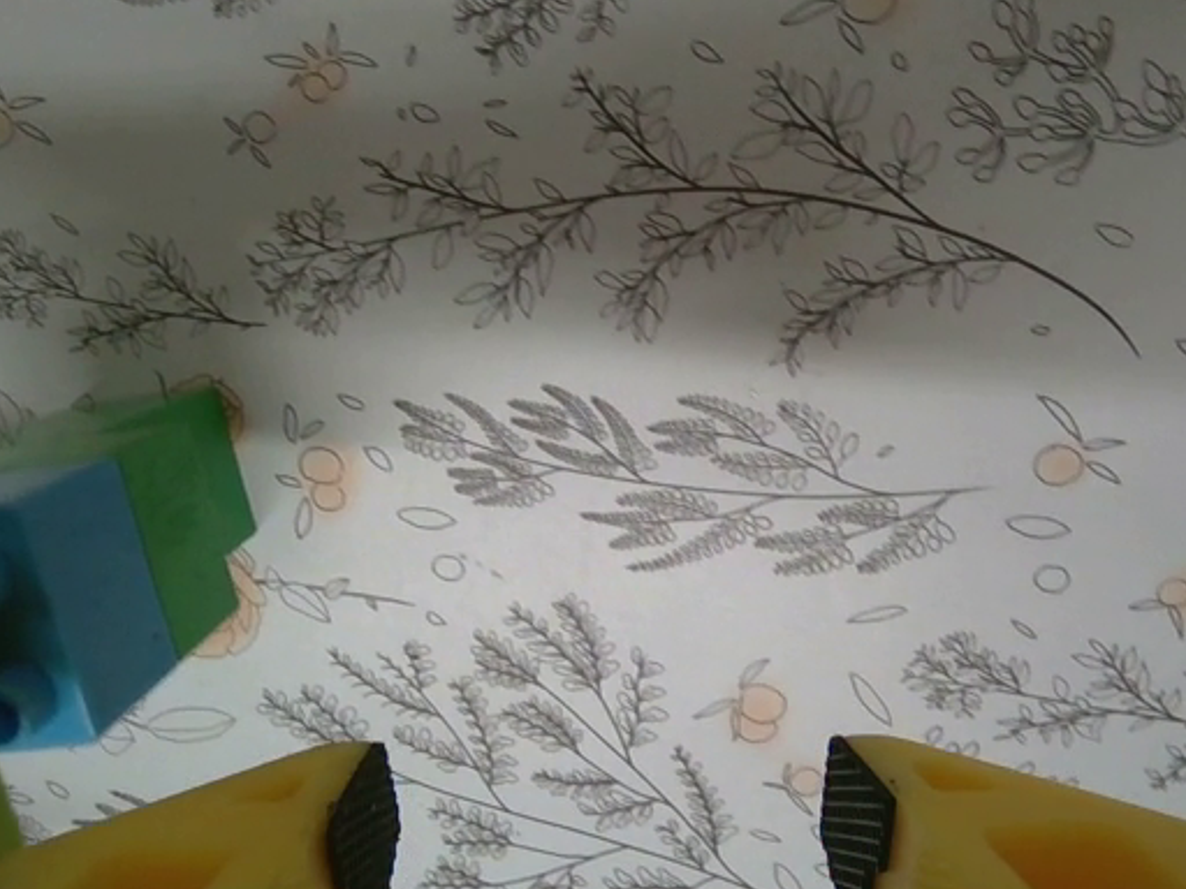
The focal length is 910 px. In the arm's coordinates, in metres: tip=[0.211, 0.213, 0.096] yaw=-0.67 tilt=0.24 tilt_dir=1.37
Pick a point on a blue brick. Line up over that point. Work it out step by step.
Blue brick: at (28, 554)
Spot straight below the gripper: (653, 523)
Error right in the picture ≈ -0.074 m
Error up in the picture ≈ 0.018 m (measured in the arm's xy plane; from this camera angle, the point appears below the landing spot)
Picture right, in the arm's axes = (cos(yaw), sin(yaw)) = (cos(-0.67), sin(-0.67)) = (0.784, -0.621)
Picture up, in the arm's axes = (-sin(yaw), cos(yaw)) = (0.621, 0.784)
Move = error right × picture right + error up × picture up = -0.074 × (0.784, -0.621) + 0.018 × (0.621, 0.784) = (-0.047, 0.060) m
Goal = tip + move = (0.211, 0.213) + (-0.047, 0.060) = (0.164, 0.273) m
Distance to move = √((-0.047)² + 0.060²) = 0.076 m
Lined up before moving (within 0.02 m)? 0.076 ≥ 0.02, so no
